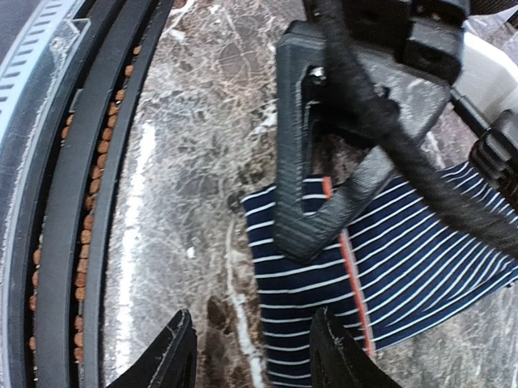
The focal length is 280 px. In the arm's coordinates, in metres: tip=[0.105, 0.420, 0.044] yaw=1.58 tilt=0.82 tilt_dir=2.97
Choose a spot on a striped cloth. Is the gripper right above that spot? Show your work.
Striped cloth: at (398, 272)
Spot straight below the gripper: (239, 324)
Offset right in the picture: about 0.083 m
Offset up in the picture: about 0.022 m
Picture right, in the arm's axes = (cos(yaw), sin(yaw)) = (cos(1.58), sin(1.58)) = (-0.009, 1.000)
Picture up, in the arm's axes = (-sin(yaw), cos(yaw)) = (-1.000, -0.009)
Move = offset right * picture right + offset up * picture up = 0.083 * (-0.009, 1.000) + 0.022 * (-1.000, -0.009) = (-0.023, 0.083) m
Target = tip + move = (0.105, 0.420) + (-0.023, 0.083) = (0.082, 0.503) m
Length of the move = sqrt((-0.023)^2 + 0.083^2) = 0.086 m
Lined up (within 0.02 m)? 0.086 >= 0.02, so no
